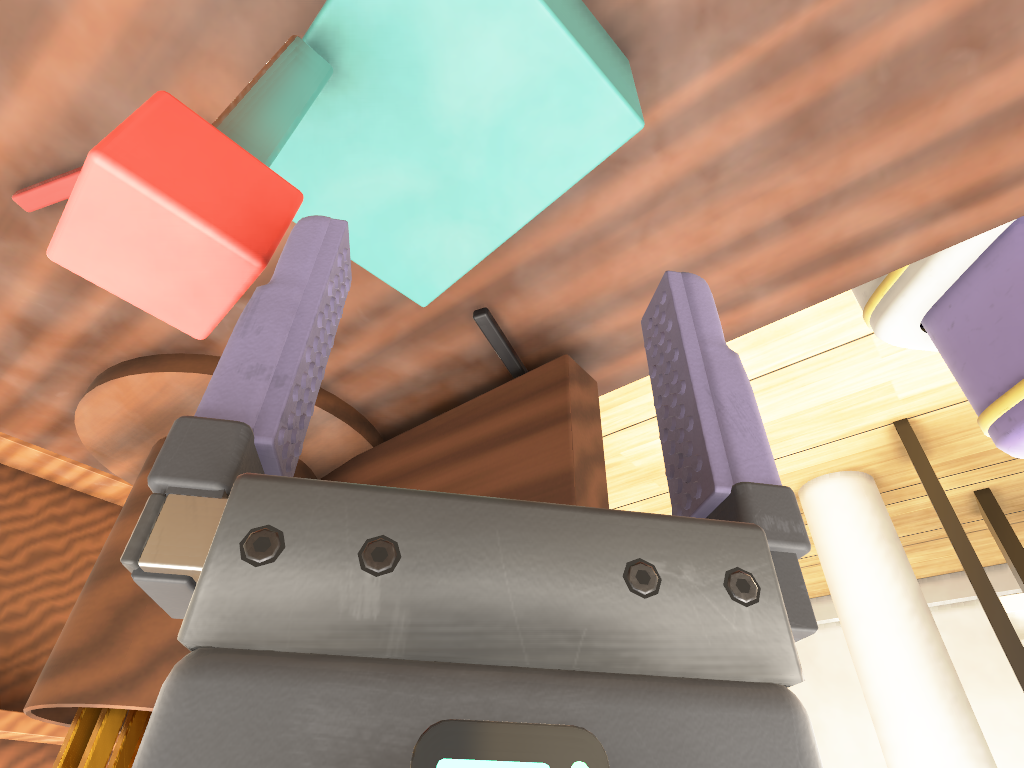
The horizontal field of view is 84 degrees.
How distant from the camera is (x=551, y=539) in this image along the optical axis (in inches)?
2.74

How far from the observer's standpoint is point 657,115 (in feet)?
0.901

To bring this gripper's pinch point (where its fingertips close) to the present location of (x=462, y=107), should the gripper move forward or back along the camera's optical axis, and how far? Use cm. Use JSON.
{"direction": "forward", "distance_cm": 8.6}

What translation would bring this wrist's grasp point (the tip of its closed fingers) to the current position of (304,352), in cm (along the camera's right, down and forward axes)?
(-3.4, 2.0, -3.3)

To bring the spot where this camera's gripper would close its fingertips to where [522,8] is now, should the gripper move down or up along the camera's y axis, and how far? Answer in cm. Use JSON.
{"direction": "up", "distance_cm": 10.0}

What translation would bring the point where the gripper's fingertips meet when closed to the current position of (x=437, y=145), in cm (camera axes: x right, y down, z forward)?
(-2.9, -7.0, 9.8)

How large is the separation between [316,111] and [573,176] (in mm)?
104

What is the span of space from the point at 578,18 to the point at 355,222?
12.3cm

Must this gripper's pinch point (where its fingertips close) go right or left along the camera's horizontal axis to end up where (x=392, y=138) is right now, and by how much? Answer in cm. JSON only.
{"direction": "left", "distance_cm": 4.6}

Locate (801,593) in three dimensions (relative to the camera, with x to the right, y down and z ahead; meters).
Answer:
(0.042, 0.031, 0.083)

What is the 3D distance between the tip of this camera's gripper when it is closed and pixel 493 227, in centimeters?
13.6

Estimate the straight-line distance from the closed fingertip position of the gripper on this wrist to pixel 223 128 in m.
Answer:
0.084

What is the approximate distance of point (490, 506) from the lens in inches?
2.80

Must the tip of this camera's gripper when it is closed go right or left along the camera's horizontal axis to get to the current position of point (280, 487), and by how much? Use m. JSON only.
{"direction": "left", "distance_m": 0.027}

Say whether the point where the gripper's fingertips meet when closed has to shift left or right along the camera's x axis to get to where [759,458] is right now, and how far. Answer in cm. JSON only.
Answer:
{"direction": "right", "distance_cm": 4.3}

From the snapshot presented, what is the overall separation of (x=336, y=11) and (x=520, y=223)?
104 millimetres

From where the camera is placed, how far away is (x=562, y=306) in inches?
14.75

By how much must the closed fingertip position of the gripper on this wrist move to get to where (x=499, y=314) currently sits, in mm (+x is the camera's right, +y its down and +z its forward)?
(-7, -22, 254)

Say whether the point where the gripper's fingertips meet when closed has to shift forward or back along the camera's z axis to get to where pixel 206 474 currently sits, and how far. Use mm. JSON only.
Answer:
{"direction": "back", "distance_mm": 53}

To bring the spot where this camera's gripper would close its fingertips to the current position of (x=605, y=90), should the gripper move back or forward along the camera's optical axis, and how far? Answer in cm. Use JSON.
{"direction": "forward", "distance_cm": 8.0}
